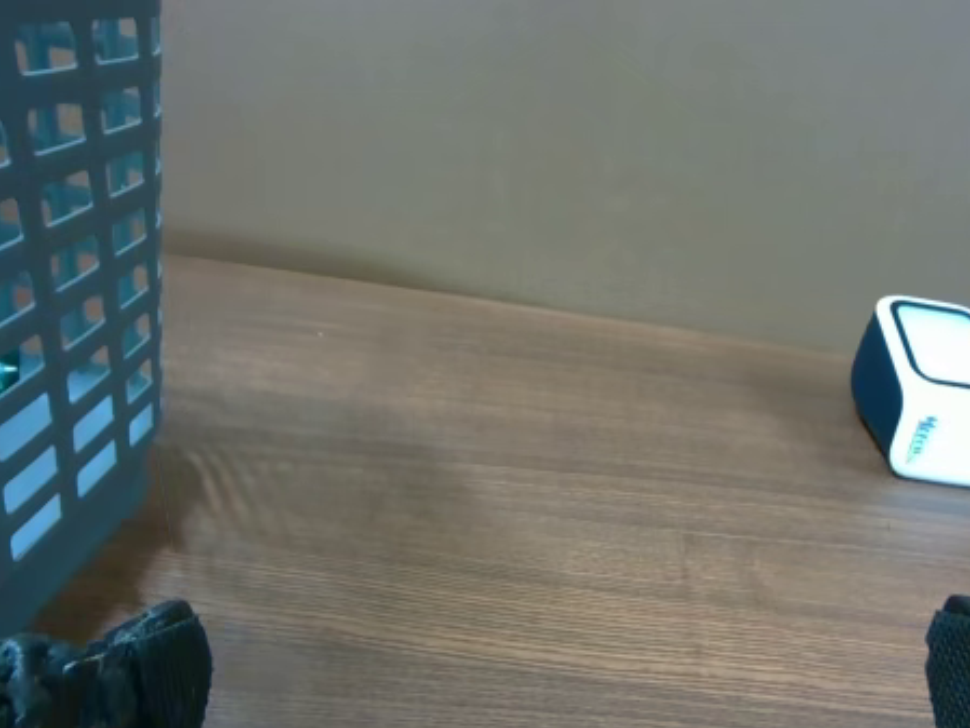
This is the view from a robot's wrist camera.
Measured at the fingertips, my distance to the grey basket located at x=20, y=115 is 0.230 m.
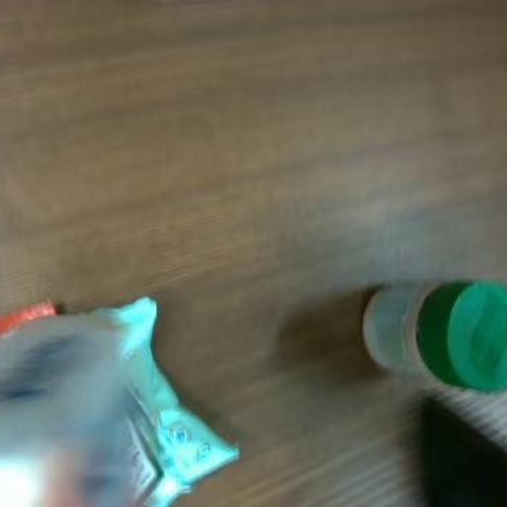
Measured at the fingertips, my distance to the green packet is 0.168 m.
